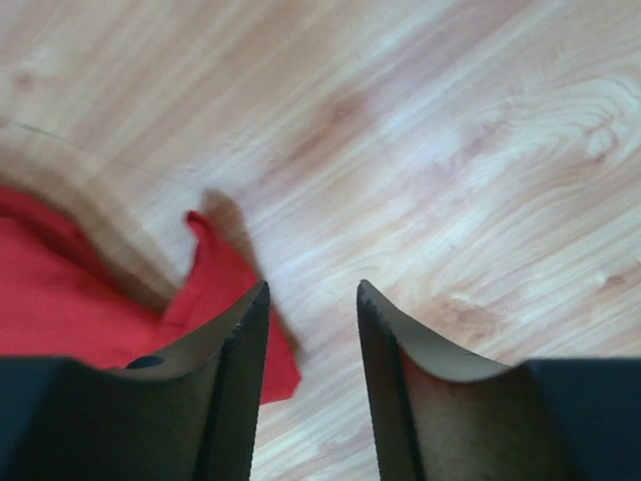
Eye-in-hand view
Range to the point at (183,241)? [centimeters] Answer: 22.3 cm
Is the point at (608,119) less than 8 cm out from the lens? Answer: nope
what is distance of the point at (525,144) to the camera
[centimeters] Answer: 19.6 cm
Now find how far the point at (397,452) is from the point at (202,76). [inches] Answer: 7.1 in
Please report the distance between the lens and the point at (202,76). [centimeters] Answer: 18.9 cm
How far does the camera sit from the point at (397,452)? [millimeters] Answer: 80 mm
